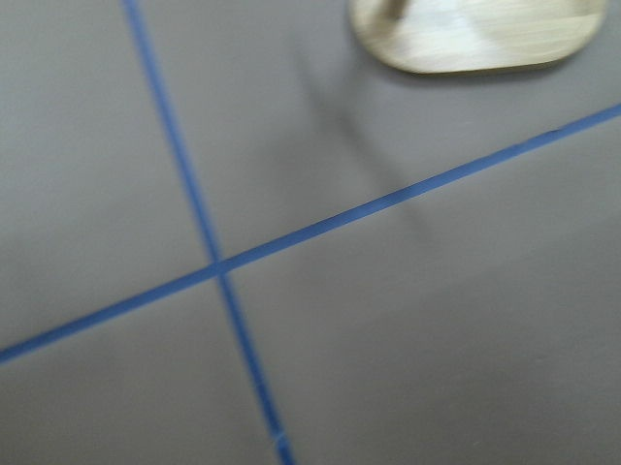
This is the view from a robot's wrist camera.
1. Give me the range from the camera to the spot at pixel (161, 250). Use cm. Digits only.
35.8
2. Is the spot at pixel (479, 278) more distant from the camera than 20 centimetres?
yes
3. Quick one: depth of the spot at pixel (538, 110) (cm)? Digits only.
38.4
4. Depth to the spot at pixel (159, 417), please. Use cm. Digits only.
33.6
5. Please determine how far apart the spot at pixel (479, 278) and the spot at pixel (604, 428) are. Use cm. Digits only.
14.6
